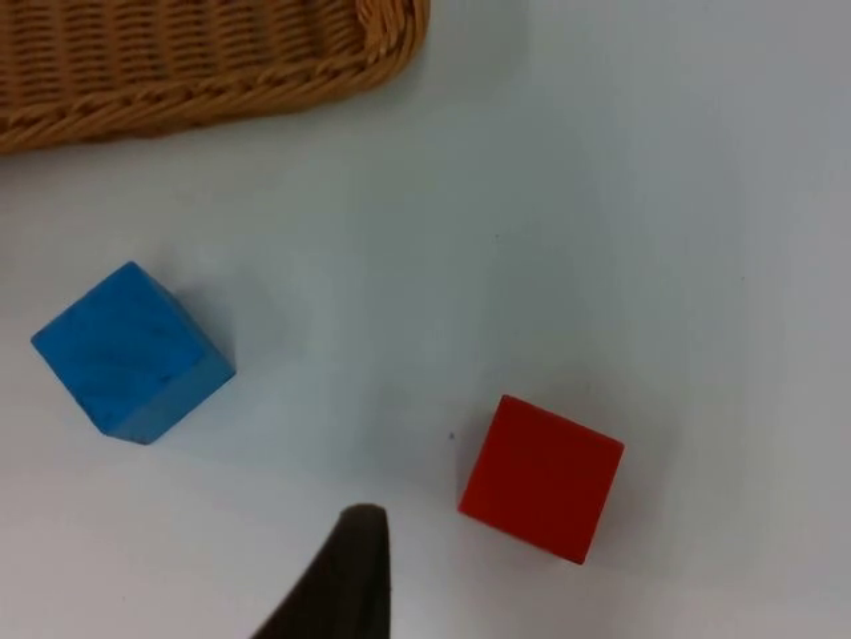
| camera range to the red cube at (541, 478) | 290 mm. |
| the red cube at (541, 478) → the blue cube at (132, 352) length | 161 mm. |
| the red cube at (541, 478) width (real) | 47 mm. |
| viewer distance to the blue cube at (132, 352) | 310 mm. |
